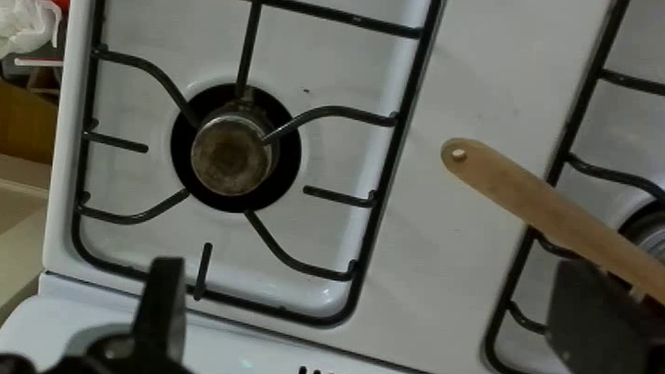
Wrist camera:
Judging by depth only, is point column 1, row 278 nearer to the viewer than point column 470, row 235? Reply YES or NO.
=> NO
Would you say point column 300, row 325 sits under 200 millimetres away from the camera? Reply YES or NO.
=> NO
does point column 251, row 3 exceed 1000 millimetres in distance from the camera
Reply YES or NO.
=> NO
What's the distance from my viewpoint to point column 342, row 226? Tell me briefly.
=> Approximately 508 millimetres.
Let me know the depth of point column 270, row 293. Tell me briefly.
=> About 526 millimetres from the camera.
